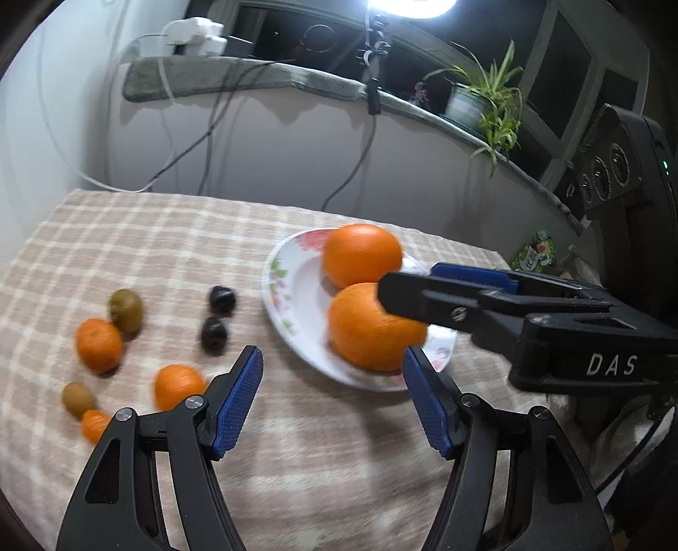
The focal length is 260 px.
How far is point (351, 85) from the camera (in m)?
0.348
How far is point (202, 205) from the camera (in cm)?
28.8
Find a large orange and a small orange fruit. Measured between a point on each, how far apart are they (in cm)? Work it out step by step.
Large orange: pixel (359, 253), depth ≈ 21.7 cm
Small orange fruit: pixel (177, 381), depth ≈ 11.7 cm
Offset across the image ≈ 13.2 cm
Depth offset = 21.7 - 11.7 = 10.0 cm
Distance = sqrt(offset across the image^2 + depth offset^2) = sqrt(13.2^2 + 10.0^2) = 16.6 cm
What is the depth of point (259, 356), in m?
0.115
